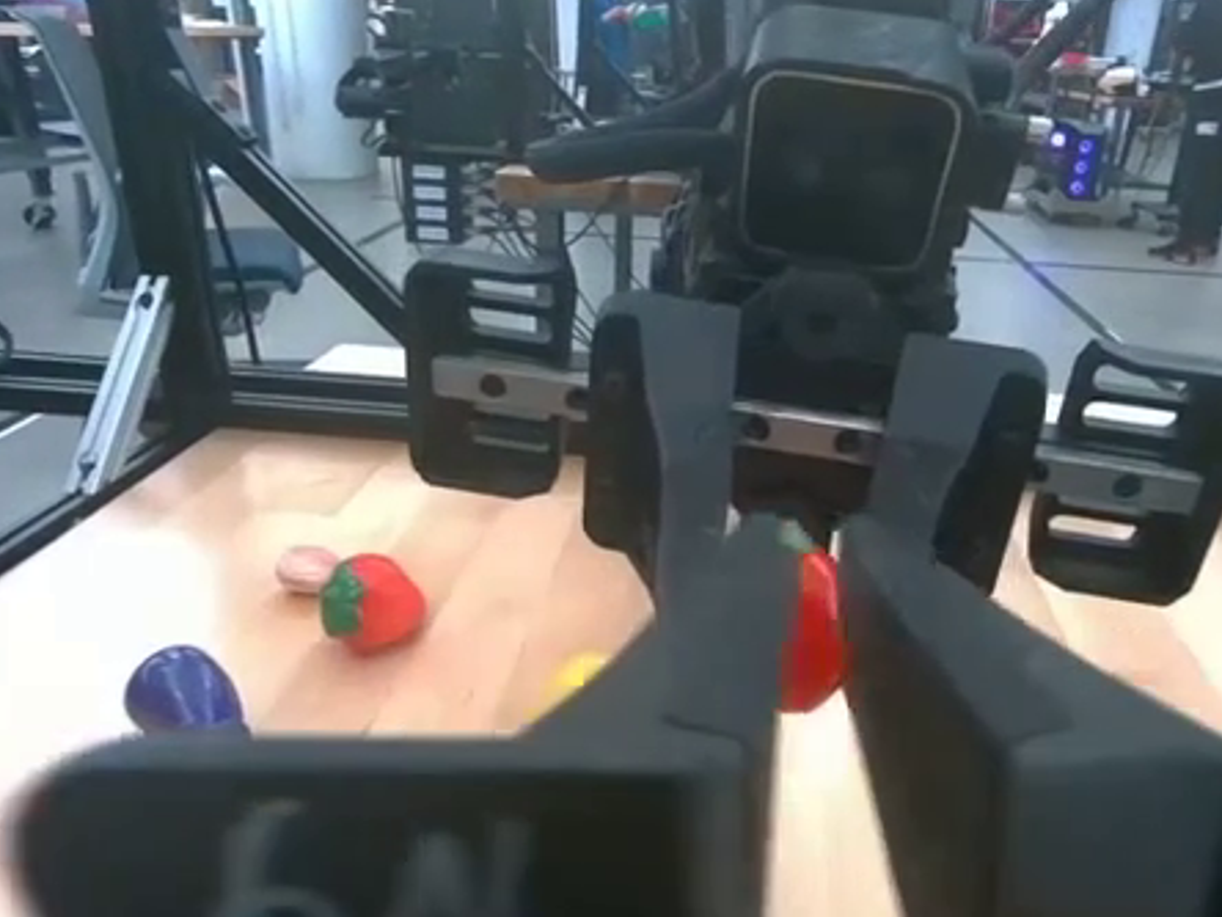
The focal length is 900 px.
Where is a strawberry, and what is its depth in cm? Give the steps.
Position in the image: (370, 598)
Opposite edges: (333, 570), (403, 640)
Apparent size = sqrt((403 - 333)^2 + (640 - 570)^2) = 99 px
Real size ≈ 4.5 cm
Distance = focal length * real size / apparent size = 900 * 4.5 / 99 = 40.9 cm
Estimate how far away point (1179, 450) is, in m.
0.197
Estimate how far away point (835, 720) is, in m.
0.393
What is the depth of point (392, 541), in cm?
50.9
